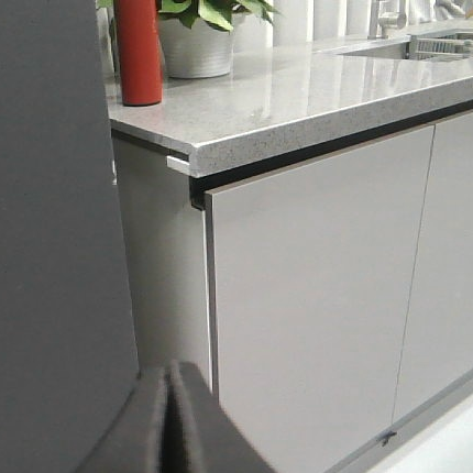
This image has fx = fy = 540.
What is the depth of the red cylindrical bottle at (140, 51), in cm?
88.2
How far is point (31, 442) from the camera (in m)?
0.58
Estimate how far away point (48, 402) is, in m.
0.58
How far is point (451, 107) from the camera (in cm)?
100.2
